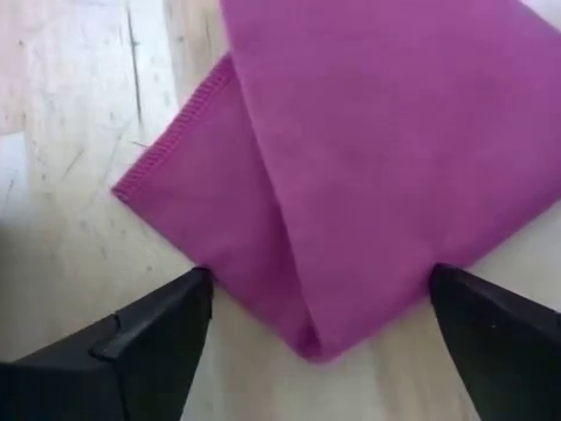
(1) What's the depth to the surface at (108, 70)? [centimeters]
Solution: Roughly 10.6 cm.
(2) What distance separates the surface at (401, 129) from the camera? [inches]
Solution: Roughly 4.0 in.
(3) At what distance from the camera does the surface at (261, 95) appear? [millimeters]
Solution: Roughly 102 mm.
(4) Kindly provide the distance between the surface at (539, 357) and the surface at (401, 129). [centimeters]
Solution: Roughly 6.1 cm.
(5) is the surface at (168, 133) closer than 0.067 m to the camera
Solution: Nope.
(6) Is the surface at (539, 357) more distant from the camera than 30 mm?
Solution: Yep.
